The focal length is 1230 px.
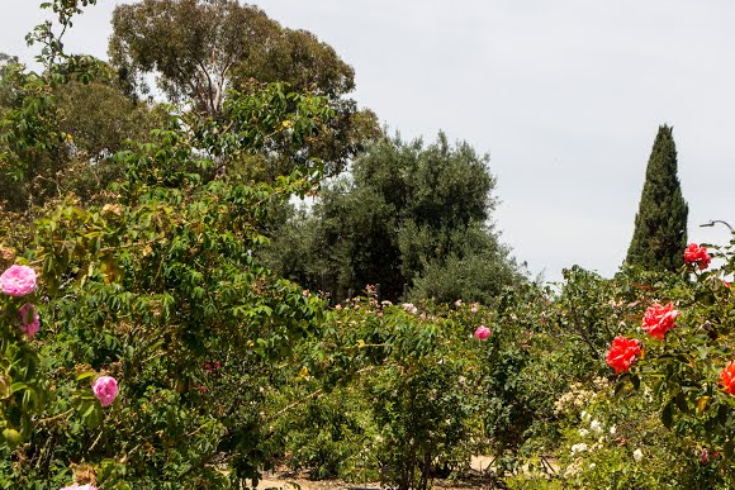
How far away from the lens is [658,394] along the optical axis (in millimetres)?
5632

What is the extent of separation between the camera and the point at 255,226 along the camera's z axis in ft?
25.2

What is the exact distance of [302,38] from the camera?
38.4 metres

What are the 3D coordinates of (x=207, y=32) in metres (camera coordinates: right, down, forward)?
(-4.99, -6.65, 38.72)

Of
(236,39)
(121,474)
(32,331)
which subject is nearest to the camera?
(32,331)

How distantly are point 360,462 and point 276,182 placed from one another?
35.1ft

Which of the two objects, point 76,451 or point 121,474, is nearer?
point 121,474

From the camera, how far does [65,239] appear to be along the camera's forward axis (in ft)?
13.8

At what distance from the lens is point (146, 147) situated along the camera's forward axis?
26.0 ft

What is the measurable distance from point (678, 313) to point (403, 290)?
2627 centimetres

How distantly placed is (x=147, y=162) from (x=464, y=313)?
10.4m

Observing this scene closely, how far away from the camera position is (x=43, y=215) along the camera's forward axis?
5.49m

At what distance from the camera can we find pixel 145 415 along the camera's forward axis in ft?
23.2

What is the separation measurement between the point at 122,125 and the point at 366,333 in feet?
86.4

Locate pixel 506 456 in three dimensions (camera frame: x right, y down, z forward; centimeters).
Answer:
(191, 291, 1679)

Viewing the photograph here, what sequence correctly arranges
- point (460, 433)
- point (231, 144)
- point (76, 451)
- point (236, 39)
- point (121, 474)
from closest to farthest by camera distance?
1. point (121, 474)
2. point (76, 451)
3. point (231, 144)
4. point (460, 433)
5. point (236, 39)

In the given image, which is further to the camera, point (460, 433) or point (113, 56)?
point (113, 56)

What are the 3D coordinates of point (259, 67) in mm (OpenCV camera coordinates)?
(-3264, -5362, 37362)

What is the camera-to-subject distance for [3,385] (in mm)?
3785

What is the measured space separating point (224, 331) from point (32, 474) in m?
1.42

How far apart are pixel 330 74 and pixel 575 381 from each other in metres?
25.0

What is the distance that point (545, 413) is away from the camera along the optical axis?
16415 millimetres

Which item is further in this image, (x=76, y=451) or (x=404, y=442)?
(x=404, y=442)
